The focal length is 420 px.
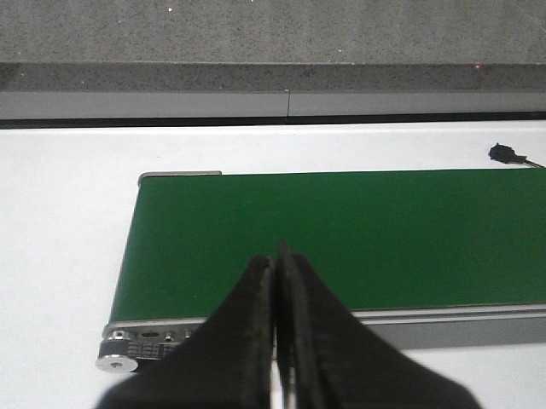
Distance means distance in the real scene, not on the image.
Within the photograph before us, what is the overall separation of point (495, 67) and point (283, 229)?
0.38m

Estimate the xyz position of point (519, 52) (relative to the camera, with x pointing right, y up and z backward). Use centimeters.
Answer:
(32.7, 17.8, -56.2)

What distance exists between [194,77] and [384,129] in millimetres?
267

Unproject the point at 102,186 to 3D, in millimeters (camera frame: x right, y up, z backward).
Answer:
(-199, -1, -489)

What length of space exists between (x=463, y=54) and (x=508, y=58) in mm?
57

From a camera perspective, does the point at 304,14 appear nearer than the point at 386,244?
No

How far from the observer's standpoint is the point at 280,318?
0.362 ft

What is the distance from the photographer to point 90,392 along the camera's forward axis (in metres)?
0.33

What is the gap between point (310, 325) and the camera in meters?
0.08

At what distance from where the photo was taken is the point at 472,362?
0.36 meters

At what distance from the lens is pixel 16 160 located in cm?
51.4

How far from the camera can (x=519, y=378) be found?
1.141ft

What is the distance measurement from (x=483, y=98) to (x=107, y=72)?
501 millimetres

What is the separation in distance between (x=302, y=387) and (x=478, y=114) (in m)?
0.63

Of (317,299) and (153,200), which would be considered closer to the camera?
(317,299)

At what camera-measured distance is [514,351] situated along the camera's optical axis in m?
0.36

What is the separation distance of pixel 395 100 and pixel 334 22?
14.4cm

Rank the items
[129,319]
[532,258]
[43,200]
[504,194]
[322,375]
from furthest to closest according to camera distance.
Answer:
[43,200] > [504,194] > [532,258] > [129,319] > [322,375]

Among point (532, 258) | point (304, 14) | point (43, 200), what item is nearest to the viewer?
point (532, 258)

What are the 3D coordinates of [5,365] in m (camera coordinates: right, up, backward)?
(-0.218, -0.147, -0.341)

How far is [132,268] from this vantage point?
13.08 inches

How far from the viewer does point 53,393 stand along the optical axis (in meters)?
0.33

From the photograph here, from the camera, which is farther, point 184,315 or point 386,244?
point 386,244
